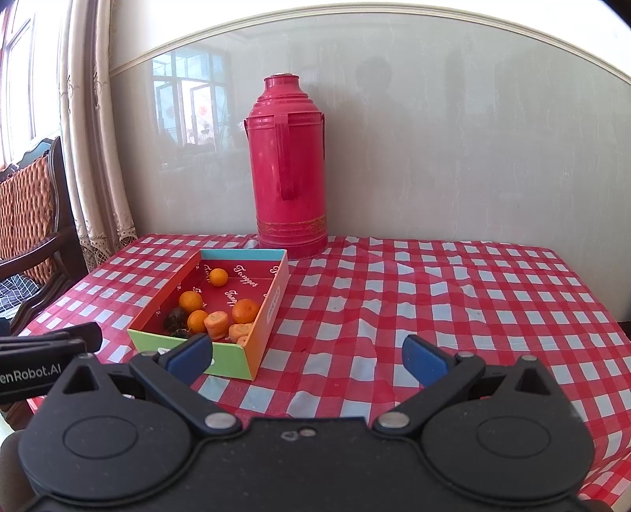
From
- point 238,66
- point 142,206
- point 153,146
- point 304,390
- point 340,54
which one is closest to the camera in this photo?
point 304,390

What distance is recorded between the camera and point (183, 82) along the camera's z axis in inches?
23.71

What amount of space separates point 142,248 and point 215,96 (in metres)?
0.432

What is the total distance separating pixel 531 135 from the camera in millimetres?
479

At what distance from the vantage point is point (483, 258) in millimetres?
543

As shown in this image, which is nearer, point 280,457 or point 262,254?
point 280,457

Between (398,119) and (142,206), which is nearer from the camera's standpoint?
(398,119)

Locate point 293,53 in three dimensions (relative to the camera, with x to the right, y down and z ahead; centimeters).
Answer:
(-3.4, -47.9, 52.9)

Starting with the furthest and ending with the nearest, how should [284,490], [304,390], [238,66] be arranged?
[238,66], [304,390], [284,490]

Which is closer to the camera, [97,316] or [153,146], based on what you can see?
[97,316]

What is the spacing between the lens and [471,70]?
456 millimetres

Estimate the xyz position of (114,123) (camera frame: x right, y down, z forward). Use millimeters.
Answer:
(-607, -454, 688)

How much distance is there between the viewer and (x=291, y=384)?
1.022ft

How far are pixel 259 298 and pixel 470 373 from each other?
1.361 feet

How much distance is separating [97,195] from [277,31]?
2.194 ft

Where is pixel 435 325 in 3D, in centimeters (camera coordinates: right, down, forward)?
(17.8, 8.0, 38.2)

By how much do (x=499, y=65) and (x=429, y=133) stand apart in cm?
25.8

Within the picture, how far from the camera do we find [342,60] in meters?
0.518

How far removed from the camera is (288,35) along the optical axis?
1.667 feet

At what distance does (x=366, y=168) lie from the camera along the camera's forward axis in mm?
622

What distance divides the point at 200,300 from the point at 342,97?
49.9cm

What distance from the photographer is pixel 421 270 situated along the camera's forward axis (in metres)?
0.515

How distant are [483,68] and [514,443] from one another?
0.709 metres
